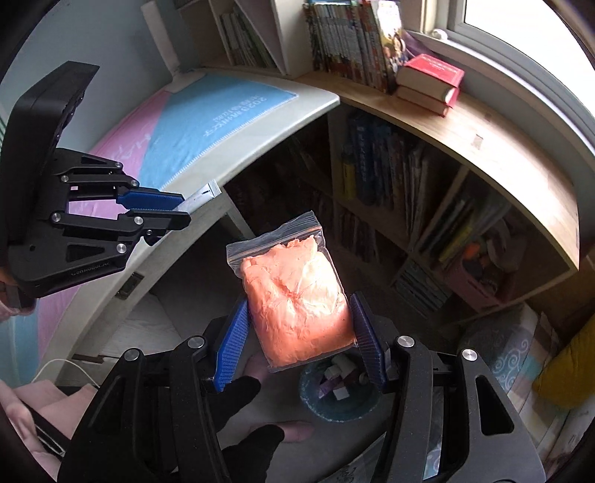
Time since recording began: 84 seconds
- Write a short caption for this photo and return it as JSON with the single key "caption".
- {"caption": "A gripper holds a clear bag with soft orange contents near a desk and bookshelves."}
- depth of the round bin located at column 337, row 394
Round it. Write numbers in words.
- Twenty-six inches.
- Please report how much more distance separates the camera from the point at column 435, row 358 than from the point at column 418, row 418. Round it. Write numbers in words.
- One inch.
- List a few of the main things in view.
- Gripper, plastic bag, books, shelves, desk, bin
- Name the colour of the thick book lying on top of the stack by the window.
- Red
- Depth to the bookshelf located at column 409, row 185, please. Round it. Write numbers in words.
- Eighteen inches.
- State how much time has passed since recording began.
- 84 seconds have passed since recording began.
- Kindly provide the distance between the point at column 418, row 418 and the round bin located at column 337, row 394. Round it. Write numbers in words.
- Thirty-one inches.
